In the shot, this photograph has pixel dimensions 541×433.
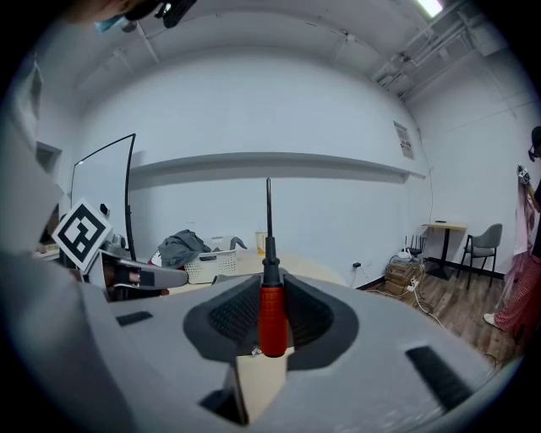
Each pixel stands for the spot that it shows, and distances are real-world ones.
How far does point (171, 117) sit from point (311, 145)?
1205 mm

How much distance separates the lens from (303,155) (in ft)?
3.141

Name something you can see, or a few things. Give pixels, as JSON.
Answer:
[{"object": "small wall sign", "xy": [402, 140]}]

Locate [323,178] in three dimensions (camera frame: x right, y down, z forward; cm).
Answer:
(48.0, -33.0, 112.0)

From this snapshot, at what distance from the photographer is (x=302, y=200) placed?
1.090 m

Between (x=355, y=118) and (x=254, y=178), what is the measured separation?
4.134 feet

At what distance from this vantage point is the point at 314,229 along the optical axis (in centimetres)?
111.7

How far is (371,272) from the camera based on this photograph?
1.257 meters

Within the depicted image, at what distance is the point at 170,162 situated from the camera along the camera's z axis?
31.85 inches

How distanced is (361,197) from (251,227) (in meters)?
1.178

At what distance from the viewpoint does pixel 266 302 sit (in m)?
0.101

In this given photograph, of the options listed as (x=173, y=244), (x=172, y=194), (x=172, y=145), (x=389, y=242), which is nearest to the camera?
(x=173, y=244)

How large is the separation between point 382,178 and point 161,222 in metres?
2.422

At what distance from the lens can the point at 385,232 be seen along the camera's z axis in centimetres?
128.0

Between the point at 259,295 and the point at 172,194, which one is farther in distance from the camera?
the point at 172,194

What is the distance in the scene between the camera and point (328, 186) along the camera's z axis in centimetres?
113.0

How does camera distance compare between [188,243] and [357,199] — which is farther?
[357,199]

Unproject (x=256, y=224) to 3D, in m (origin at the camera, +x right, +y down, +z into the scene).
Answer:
(-0.127, 0.086, 1.035)
